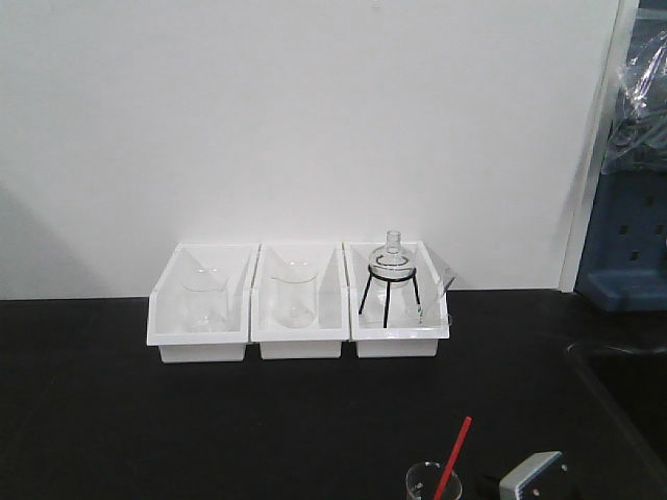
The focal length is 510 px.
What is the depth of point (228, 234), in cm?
97.0
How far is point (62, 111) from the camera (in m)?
0.868
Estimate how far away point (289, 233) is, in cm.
97.8
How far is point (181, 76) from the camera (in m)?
0.857
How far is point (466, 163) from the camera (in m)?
0.933
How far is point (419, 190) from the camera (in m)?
0.950
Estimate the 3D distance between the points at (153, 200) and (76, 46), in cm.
27.7
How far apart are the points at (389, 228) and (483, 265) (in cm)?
20.7
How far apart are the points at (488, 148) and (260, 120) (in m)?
0.411
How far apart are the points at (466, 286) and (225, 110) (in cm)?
57.2
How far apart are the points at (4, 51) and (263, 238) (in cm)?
51.4
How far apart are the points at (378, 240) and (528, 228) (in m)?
0.296
